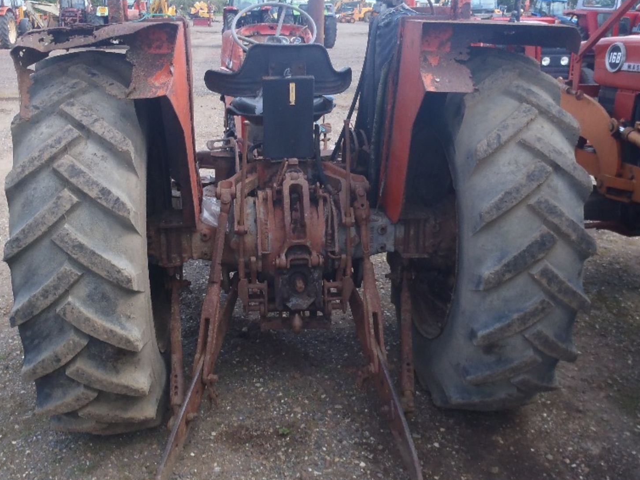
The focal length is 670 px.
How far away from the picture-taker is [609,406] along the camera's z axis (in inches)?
127

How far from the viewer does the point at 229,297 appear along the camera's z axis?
3.15m

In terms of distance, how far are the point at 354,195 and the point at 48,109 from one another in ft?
4.56

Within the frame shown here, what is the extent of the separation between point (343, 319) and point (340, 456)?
1.26 metres

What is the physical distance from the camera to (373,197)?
3317 millimetres

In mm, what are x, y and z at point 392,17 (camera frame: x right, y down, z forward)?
(358, -1093, 3288)

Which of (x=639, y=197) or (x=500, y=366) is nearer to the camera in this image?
(x=500, y=366)

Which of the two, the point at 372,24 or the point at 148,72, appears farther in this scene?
the point at 372,24

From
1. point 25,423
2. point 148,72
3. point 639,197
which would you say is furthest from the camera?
point 639,197

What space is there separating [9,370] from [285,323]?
1500mm

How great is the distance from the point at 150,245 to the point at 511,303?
5.11ft

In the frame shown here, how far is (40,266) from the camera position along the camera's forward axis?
2.24 meters

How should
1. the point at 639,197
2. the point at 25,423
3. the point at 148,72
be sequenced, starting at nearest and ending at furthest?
the point at 148,72 < the point at 25,423 < the point at 639,197

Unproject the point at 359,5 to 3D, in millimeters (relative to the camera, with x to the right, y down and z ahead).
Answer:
(2958, -17439, 49702)

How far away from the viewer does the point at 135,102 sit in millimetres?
2612

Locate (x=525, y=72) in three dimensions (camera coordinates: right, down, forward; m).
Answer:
(0.81, -0.66, 2.68)

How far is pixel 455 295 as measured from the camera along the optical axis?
2697mm

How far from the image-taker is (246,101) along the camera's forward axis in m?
3.39

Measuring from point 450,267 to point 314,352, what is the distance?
0.86 meters

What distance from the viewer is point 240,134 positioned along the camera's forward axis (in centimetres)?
410

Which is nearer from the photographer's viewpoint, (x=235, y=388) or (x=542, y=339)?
(x=542, y=339)

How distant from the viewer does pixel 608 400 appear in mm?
3278

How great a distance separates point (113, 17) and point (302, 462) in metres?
2.07
